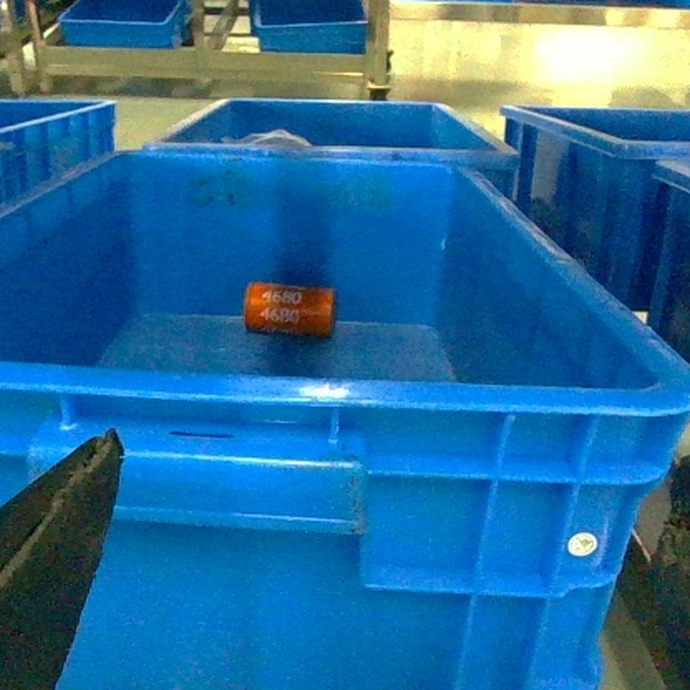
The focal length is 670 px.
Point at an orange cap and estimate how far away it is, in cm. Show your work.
Pixel: (274, 307)
Edges: (244, 306), (333, 312)
Span in the image = √((333 - 244)² + (312 - 306)²) = 89 px
Real span ≈ 8.0 cm
Distance from the camera = focal length × real span / span in the image = 670 × 8.0 / 89 = 60.2 cm
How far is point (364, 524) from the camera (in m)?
0.20
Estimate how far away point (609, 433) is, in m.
0.20
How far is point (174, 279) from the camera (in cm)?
63.2
